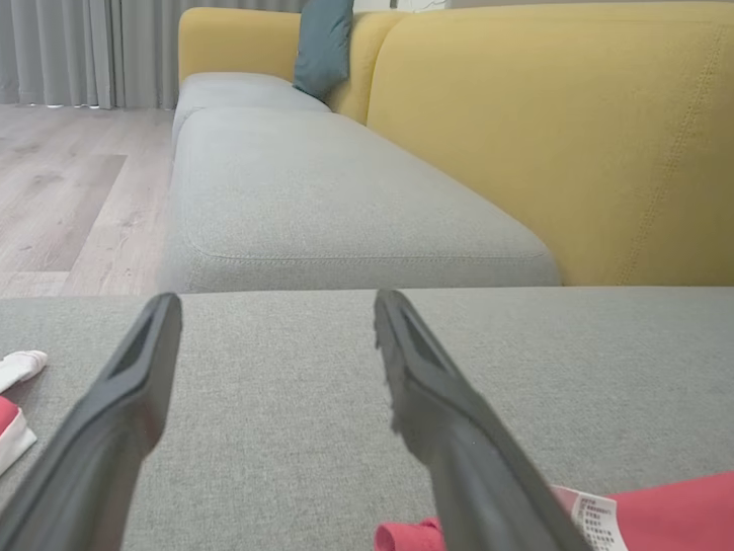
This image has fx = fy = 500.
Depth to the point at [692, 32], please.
Close to 67.0 centimeters.
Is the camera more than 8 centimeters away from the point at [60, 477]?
no
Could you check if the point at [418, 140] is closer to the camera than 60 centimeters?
no
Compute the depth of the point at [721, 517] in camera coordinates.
Close to 27.6 centimeters.
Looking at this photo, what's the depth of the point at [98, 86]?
I'd estimate 314.2 centimeters.
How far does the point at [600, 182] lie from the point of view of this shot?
Depth: 76.2 centimeters.
